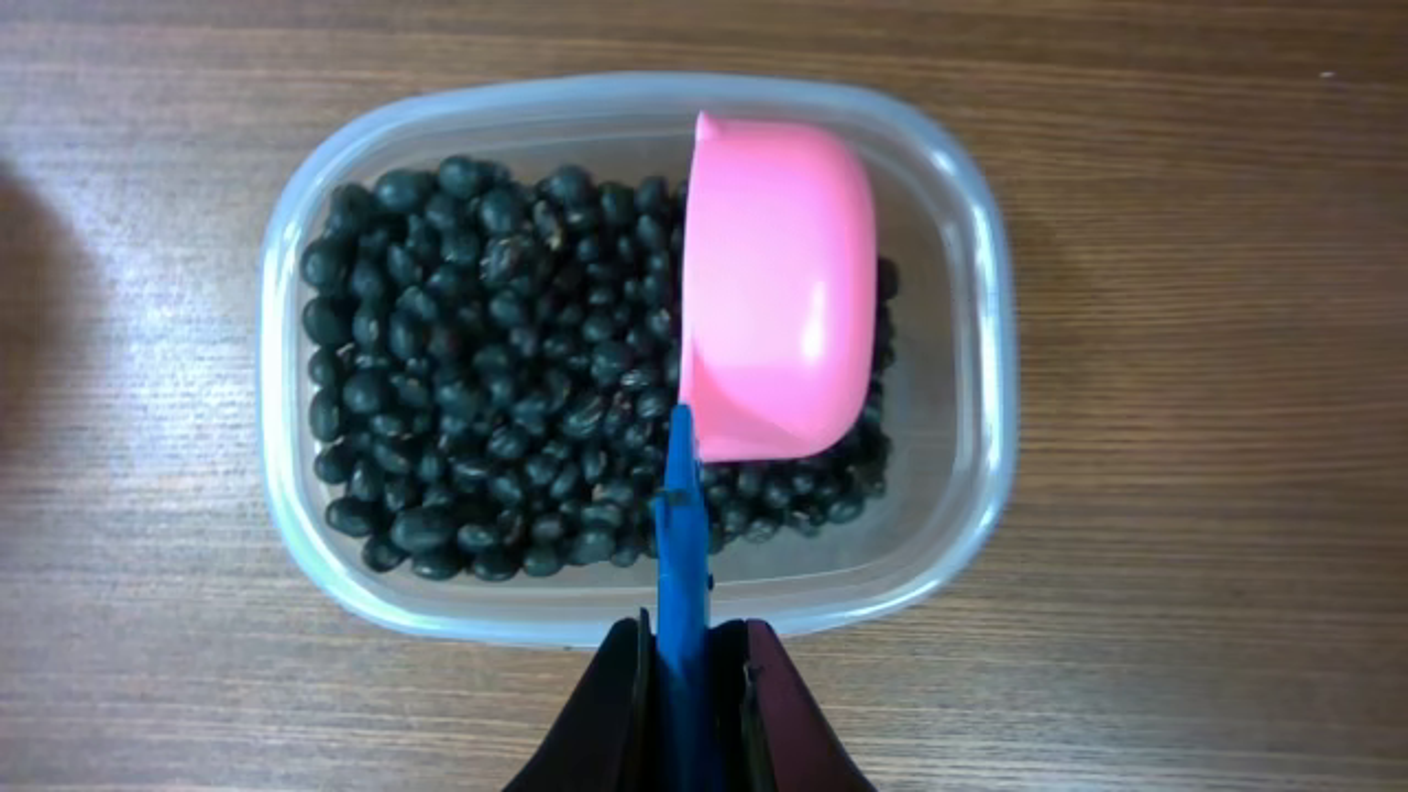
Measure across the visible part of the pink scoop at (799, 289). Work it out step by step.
Real size: about 3.6 cm
Endpoints: (682, 287), (873, 291)
Size in pixels = sqrt((873 - 682)^2 + (291 - 287)^2) = 191 px
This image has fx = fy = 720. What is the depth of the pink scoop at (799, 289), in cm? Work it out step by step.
Distance from the camera = focal length * real size / size in pixels = 720 * 3.6 / 191 = 13.6 cm
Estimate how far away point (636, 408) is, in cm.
16.8
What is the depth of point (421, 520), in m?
0.153
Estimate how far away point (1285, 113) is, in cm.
23.1
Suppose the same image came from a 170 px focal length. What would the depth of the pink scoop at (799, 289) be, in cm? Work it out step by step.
Distance from the camera = focal length * real size / size in pixels = 170 * 3.6 / 191 = 3.2 cm
